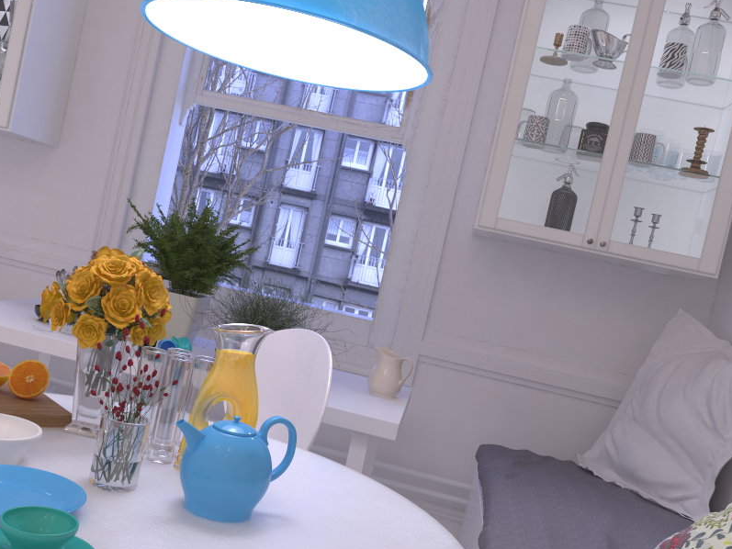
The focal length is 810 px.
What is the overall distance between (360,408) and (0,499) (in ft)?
4.59

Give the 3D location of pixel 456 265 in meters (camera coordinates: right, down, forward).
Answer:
(0.36, -0.03, 3.27)

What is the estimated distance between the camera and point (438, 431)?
3277 mm

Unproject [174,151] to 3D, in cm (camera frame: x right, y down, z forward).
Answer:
(-84, -54, 356)

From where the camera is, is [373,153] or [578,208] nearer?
[578,208]

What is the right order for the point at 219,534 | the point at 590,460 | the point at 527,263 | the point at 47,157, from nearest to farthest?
the point at 219,534 → the point at 590,460 → the point at 527,263 → the point at 47,157

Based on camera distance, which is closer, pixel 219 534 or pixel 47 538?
pixel 47 538

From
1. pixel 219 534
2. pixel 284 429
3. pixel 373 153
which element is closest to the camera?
pixel 219 534

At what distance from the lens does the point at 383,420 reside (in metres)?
2.28

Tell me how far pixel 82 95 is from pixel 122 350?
2322mm

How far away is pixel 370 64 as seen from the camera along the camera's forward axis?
5.85ft

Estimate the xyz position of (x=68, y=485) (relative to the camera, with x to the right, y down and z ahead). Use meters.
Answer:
(-0.42, 0.30, 1.13)

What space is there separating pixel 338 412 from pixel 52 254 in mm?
1773

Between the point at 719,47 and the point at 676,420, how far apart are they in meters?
1.25

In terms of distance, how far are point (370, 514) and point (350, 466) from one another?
97 centimetres

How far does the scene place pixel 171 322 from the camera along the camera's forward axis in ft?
9.18

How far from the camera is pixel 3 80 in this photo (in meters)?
3.06

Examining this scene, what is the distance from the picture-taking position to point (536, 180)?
112 inches

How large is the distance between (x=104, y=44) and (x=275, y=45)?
1.91 m

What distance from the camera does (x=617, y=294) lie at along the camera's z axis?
3.20 metres

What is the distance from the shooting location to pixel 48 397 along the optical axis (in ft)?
5.14

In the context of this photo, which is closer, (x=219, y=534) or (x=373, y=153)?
(x=219, y=534)

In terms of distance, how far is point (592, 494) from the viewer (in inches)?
101
